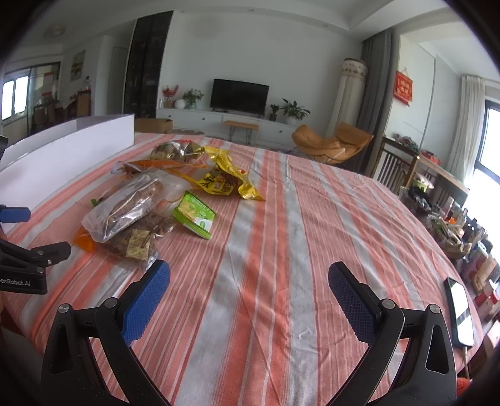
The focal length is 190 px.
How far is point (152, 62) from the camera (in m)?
2.266
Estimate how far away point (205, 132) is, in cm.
279.7
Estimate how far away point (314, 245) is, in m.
0.257
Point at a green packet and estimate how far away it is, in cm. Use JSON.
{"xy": [195, 214], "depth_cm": 23.8}
